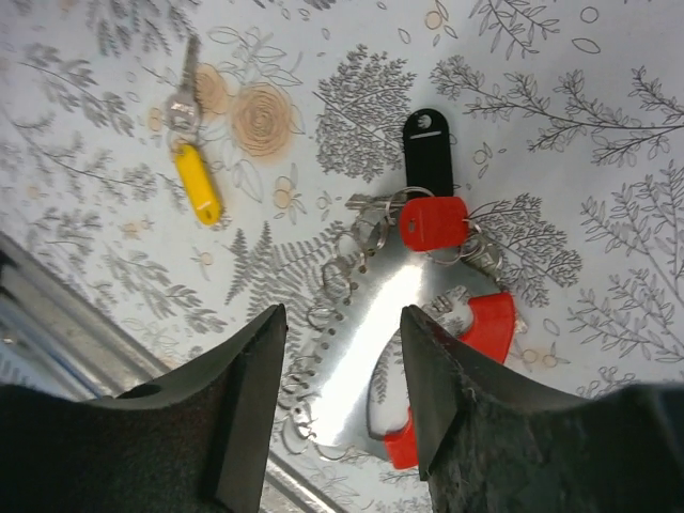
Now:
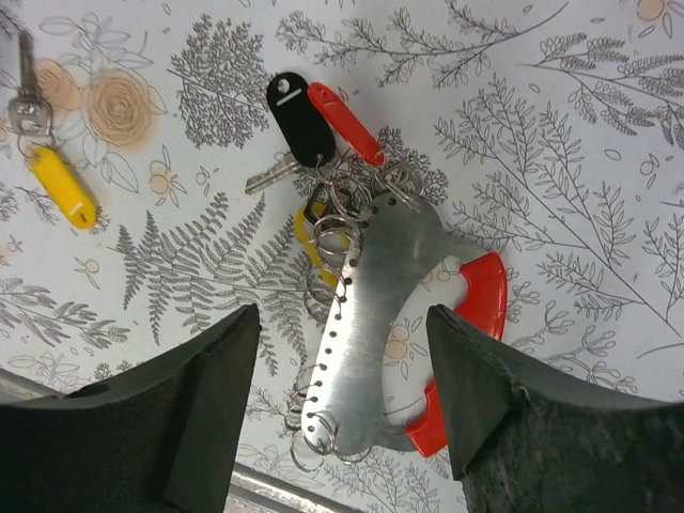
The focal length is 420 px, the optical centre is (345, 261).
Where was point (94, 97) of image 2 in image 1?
[240, 106]
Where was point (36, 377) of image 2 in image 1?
[142, 341]
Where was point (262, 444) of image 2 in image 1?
[322, 462]
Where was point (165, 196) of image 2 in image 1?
[284, 211]
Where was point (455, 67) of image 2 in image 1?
[624, 146]
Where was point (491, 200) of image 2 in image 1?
[627, 297]
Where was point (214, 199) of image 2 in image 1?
[330, 225]
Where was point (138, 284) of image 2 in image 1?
[243, 286]
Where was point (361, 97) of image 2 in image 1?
[506, 157]
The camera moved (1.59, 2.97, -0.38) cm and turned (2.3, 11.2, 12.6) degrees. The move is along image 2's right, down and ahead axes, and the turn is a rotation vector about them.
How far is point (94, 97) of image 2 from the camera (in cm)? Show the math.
Match in image 1: (240, 106)
Lens distortion: small
With the camera's turn undone = (240, 106) rotated by (-2.3, -11.2, -12.6) degrees = (117, 151)
Parallax in y = 151 - 97 = 54 px
Pixels from centre = 151 - 261 = -110 px
Depth = (focal length · move down - pixels from centre · move ahead) / parallax = (420 · 2.97 - (-110) · (-0.38)) / 54 = (1247.4 - 41.8) / 54 = 1205.6 / 54 = 22.3 cm
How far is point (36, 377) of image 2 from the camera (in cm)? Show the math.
Match in image 1: (142, 341)
Lens distortion: small
With the camera's turn undone = (142, 341) rotated by (-2.3, -11.2, -12.6) degrees = (55, 428)
Parallax in y = 428 - 377 = 51 px
Pixels from centre = 428 - 261 = 167 px
Depth = (focal length · move down - pixels from centre · move ahead) / parallax = (420 · 2.97 - 167 · (-0.38)) / 51 = (1247.4 - (-63.46)) / 51 = 1310.86 / 51 = 25.7 cm
